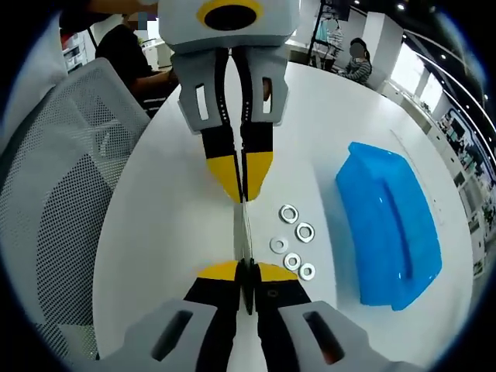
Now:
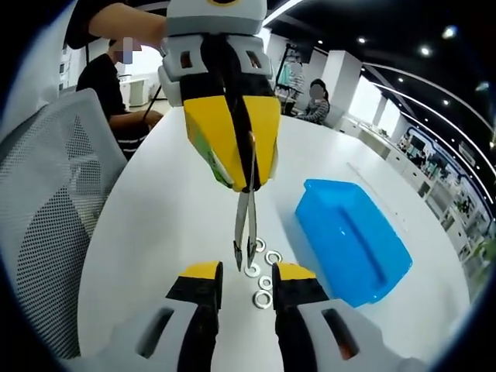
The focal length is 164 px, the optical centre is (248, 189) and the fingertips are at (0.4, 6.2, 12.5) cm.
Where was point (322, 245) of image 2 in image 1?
[360, 224]
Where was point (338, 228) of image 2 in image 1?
[378, 204]
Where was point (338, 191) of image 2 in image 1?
[383, 160]
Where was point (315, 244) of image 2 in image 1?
[352, 220]
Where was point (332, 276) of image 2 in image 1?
[365, 264]
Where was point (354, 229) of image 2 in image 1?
[394, 208]
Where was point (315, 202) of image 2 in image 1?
[357, 170]
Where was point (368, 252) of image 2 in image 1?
[404, 241]
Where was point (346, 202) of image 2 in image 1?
[390, 175]
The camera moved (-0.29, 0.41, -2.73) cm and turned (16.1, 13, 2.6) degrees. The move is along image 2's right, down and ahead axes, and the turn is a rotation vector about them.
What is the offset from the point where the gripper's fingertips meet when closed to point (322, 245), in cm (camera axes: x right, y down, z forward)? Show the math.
In image 1: (360, 224)
Lens distortion: too large to triangulate
Depth by eye ≈ 16.5 cm
Right of the camera ≈ 8.3 cm
Down from the camera ≈ 6.4 cm
From the fingertips = (right, down, depth) − fingertips = (8.3, 6.4, 16.5) − (0.4, 6.2, 12.5) = (7.9, 0.2, 4.0) cm
Would closing now pinch that exact spot? no
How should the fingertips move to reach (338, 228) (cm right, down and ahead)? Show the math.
In image 1: (378, 204)
Lens distortion: too large to triangulate
Depth by eye ≈ 14.3 cm
Right of the camera ≈ 9.0 cm
Down from the camera ≈ 3.9 cm
From the fingertips = (right, down, depth) − fingertips = (9.0, 3.9, 14.3) − (0.4, 6.2, 12.5) = (8.6, -2.3, 1.8) cm
Would closing now pinch that exact spot? no
